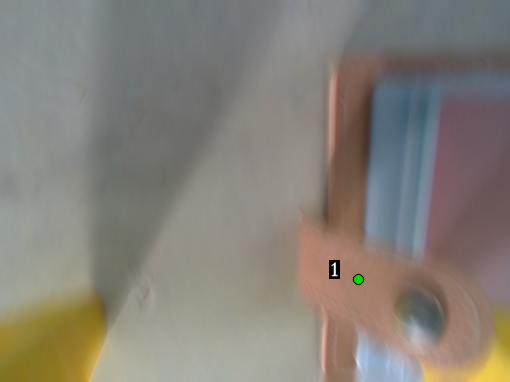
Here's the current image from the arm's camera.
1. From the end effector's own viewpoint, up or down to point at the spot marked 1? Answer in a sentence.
For the fingers to point right at the spot marked 1, the wrist-cam view says move up.
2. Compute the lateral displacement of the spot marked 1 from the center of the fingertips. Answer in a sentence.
Relative to the jaws, the side-to-side position of the spot marked 1 is 2.3 centimetres right.
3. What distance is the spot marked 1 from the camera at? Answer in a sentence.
The spot marked 1 has a depth from the camera of 6.8 centimetres.
